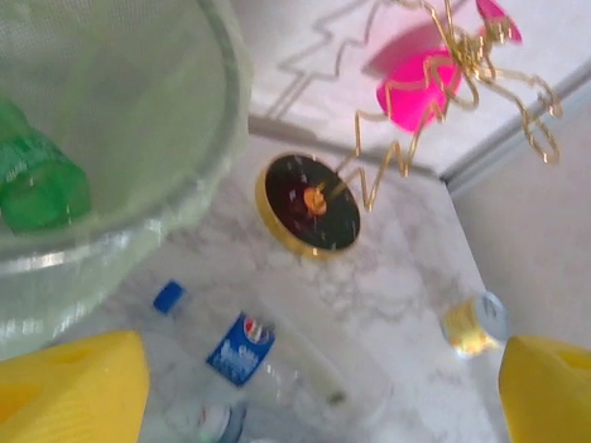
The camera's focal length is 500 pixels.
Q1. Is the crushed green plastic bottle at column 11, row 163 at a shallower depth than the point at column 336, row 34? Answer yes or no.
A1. yes

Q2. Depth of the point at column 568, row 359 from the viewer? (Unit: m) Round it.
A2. 0.08 m

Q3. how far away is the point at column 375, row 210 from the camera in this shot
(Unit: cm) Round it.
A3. 75 cm

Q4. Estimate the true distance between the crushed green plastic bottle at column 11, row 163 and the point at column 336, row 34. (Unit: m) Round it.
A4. 0.39 m

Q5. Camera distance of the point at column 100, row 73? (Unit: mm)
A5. 336 mm

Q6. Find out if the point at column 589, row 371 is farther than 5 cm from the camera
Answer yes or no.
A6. yes

